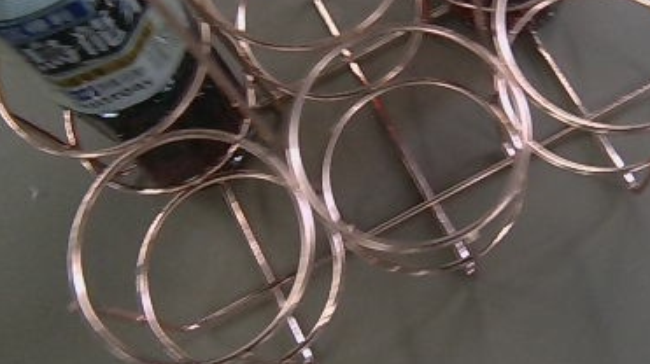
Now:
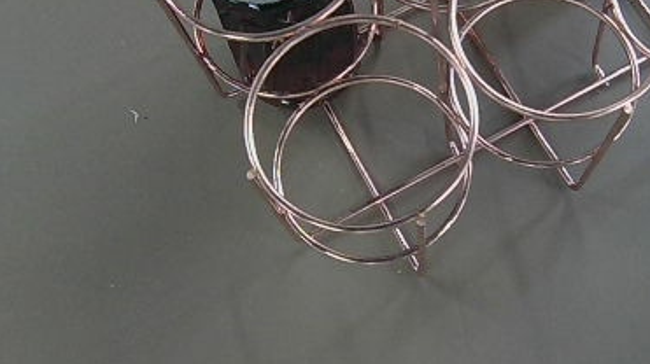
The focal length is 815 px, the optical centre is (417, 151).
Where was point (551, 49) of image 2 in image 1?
[458, 124]
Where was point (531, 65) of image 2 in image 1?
[437, 142]
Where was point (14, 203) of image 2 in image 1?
out of view
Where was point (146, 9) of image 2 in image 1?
hidden
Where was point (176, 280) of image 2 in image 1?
out of view
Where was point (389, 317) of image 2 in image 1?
out of view
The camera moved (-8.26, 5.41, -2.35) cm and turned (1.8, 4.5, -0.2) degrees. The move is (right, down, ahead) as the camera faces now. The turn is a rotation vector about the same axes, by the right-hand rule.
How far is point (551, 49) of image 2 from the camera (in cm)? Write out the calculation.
In image 1: (458, 124)
Lens distortion: small
Corrected for the turn = (458, 124) rotated by (-1.8, -4.5, 0.2) degrees = (394, 150)
Shift in x = 394 - 551 = -157 px
Pixels from centre = 394 - 417 = -23 px
Depth = (focal length * move right - pixels from centre * move ahead) / shift = (815 * (-8.26) - (-23) * (-2.35)) / (-157) = (-6731.9 - 54.05) / (-157) = -6785.95 / (-157) = 43.2 cm
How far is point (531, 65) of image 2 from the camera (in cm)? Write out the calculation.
In image 1: (437, 142)
Lens distortion: small
Corrected for the turn = (437, 142) rotated by (-1.8, -4.5, 0.2) degrees = (373, 168)
Shift in x = 373 - 531 = -158 px
Pixels from centre = 373 - 417 = -44 px
Depth = (focal length * move right - pixels from centre * move ahead) / shift = (815 * (-8.26) - (-44) * (-2.35)) / (-158) = (-6731.9 - 103.4) / (-158) = -6835.3 / (-158) = 43.3 cm
